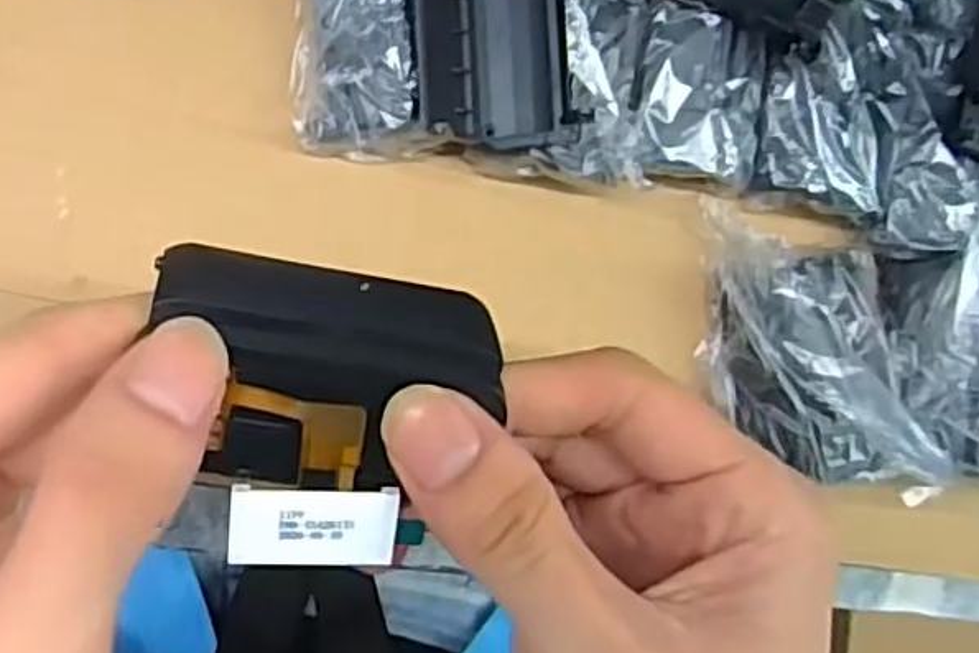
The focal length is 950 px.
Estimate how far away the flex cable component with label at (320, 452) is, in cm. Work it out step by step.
Opposite edges: (229, 489), (399, 489)
Real span: about 3.2 cm
Span in the image = 399 - 229 = 170 px
Depth = focal length * real span / span in the image = 950 * 3.2 / 170 = 17.9 cm
